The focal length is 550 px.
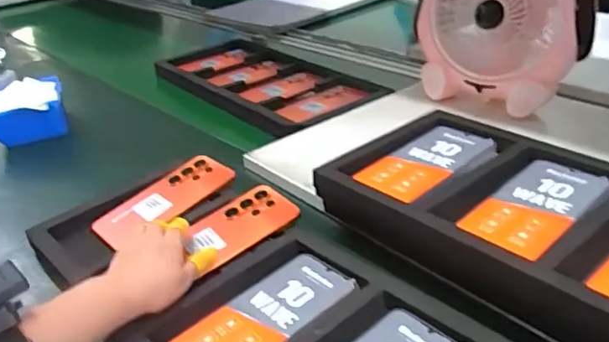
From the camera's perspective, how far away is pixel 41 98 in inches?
34.89

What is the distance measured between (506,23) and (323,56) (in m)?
0.515

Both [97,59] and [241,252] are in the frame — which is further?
[97,59]

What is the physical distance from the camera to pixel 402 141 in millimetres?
654

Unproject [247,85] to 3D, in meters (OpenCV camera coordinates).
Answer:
(-0.109, -0.162, 1.042)

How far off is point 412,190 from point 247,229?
0.177 m

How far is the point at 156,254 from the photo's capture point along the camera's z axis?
0.503m

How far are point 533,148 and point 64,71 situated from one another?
97.2 centimetres

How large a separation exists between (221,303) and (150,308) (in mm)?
69

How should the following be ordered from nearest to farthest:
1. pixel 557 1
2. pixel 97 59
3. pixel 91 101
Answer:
1. pixel 557 1
2. pixel 91 101
3. pixel 97 59

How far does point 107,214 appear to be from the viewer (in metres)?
0.655

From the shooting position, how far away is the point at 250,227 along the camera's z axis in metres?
0.593

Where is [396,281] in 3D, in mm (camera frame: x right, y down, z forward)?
(85, 102, 513)

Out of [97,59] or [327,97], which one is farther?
[97,59]

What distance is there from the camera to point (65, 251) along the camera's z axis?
62.2cm

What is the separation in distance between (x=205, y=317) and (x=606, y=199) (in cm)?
38.5

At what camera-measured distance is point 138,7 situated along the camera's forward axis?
178.5 centimetres

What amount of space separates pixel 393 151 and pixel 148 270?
30.4 centimetres

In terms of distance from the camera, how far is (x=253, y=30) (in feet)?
4.565

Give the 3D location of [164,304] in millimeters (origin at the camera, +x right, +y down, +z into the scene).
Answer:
(-124, 118, 482)

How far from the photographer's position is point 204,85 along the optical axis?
1.031 m

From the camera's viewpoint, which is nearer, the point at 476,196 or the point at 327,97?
the point at 476,196

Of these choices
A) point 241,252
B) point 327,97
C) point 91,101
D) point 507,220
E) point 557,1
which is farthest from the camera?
point 91,101
